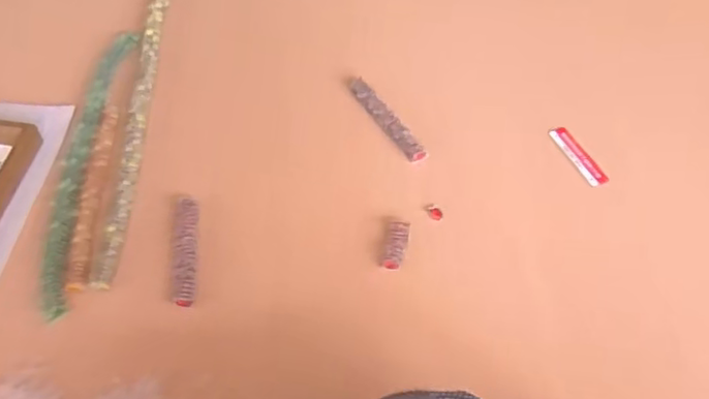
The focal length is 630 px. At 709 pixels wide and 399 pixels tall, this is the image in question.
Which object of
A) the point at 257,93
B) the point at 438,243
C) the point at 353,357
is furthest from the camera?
the point at 257,93

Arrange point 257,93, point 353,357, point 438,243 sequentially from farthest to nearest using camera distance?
point 257,93 > point 438,243 > point 353,357

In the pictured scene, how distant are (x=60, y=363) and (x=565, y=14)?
0.57 m

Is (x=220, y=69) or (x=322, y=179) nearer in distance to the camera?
(x=322, y=179)

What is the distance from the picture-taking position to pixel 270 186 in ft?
1.76

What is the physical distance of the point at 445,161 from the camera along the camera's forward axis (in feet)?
1.82

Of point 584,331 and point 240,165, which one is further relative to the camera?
point 240,165

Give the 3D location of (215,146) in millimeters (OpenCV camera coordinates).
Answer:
(-120, -46, 549)

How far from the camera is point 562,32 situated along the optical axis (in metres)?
0.65

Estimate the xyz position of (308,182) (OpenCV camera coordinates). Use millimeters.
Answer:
(-40, -15, 545)

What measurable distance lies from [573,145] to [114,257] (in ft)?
1.34

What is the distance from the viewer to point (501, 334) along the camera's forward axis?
0.47 meters

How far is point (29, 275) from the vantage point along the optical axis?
47.0 centimetres

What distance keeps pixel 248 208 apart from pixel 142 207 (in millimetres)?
83

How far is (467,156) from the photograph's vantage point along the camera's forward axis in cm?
55.8

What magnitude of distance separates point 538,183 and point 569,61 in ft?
0.50

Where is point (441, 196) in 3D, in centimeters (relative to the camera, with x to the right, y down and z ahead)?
(7.4, -0.2, 53.7)

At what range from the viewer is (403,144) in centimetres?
56.2

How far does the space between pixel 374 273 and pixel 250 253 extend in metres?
0.10

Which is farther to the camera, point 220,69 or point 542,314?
point 220,69

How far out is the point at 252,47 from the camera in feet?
2.10

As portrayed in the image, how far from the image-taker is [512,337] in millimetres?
470

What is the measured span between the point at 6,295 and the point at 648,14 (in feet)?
2.12
